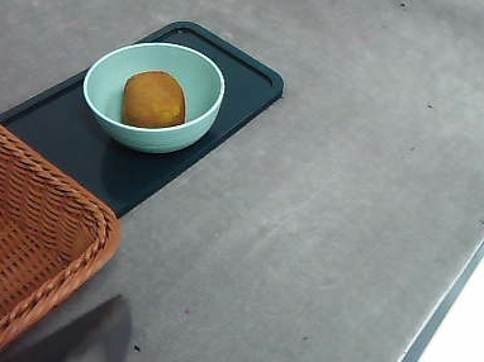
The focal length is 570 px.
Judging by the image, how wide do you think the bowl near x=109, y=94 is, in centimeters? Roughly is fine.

12

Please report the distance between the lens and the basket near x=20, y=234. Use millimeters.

451

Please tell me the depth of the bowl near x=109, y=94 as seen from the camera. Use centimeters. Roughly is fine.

54

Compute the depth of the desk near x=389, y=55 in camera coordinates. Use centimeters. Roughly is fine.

69

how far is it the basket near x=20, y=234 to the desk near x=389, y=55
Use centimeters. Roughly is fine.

44

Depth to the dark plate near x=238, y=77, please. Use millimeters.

625

